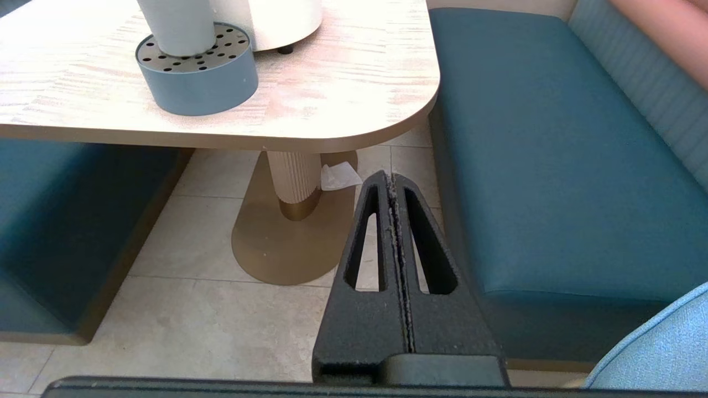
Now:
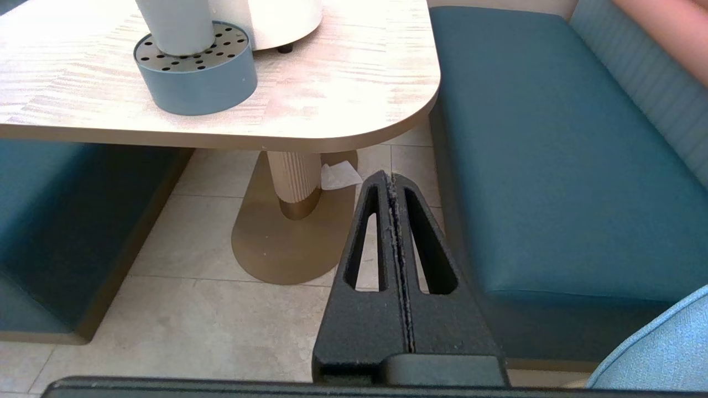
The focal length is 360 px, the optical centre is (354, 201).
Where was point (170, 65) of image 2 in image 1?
[172, 66]
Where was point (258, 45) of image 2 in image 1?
[258, 46]
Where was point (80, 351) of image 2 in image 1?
[80, 352]
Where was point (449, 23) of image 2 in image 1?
[448, 24]
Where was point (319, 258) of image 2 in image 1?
[319, 259]
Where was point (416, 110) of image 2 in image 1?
[416, 110]
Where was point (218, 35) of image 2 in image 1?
[219, 36]
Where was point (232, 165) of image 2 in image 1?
[232, 166]
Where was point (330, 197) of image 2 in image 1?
[330, 197]
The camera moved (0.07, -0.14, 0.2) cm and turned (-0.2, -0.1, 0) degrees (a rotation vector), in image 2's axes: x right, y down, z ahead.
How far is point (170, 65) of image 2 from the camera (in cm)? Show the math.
In image 1: (172, 66)
Lens distortion: small
Corrected for the turn = (172, 66) rotated by (0.2, 0.1, 0) degrees = (173, 65)
Shift in x = 173 − 170 = 3 px, too small to triangulate
Depth by eye ≈ 36.1 cm
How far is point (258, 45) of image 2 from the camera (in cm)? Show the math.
In image 1: (258, 46)
Lens distortion: small
Corrected for the turn = (258, 46) rotated by (0.2, 0.1, 0) degrees = (259, 45)
Shift in x = 259 − 258 = 1 px, too small to triangulate
Depth by eye ≈ 44.8 cm
